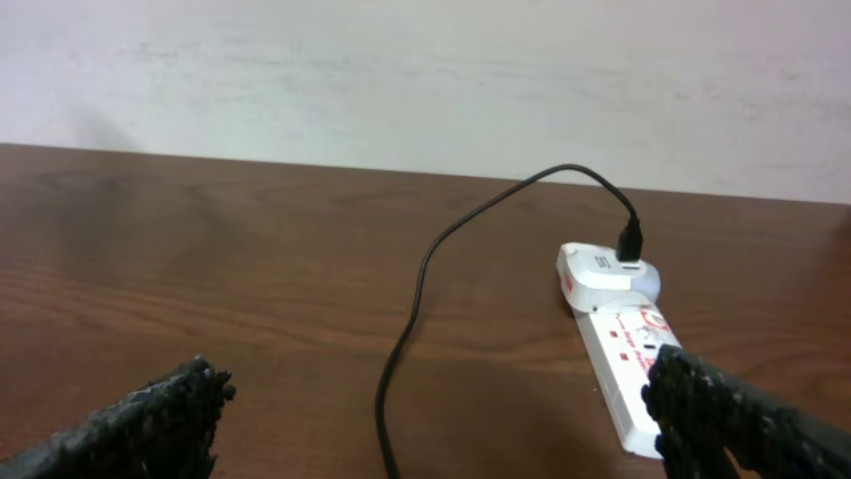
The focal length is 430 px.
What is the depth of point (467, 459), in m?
0.254
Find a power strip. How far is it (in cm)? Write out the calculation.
Location: (609, 288)
Opposite edges: (590, 360), (671, 328)
Span in the image = √((671 − 590)² + (360 − 328)²) = 87 px
True span ≈ 6.6 cm
Depth = focal length × true span / span in the image = 430 × 6.6 / 87 = 32.6 cm
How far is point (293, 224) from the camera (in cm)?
47.8
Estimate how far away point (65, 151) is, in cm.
63.0
